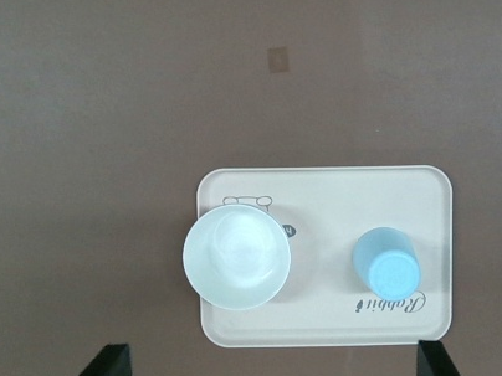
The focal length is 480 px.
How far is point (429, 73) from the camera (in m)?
0.578
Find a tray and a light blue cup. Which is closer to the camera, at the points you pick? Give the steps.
Tray: at (323, 206), depth ≈ 58.7 cm
Light blue cup: at (384, 257), depth ≈ 50.6 cm
Compare the depths: 50.6 < 58.7
Closer to the camera: light blue cup
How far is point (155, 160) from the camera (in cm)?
58.5
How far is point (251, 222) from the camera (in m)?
0.568
